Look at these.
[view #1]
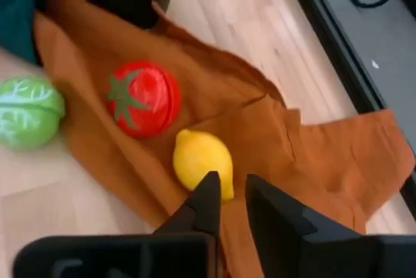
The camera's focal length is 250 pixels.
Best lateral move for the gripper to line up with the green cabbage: left.
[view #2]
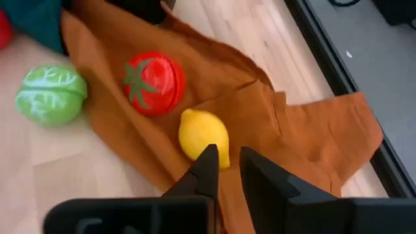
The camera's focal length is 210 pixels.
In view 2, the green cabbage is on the left.
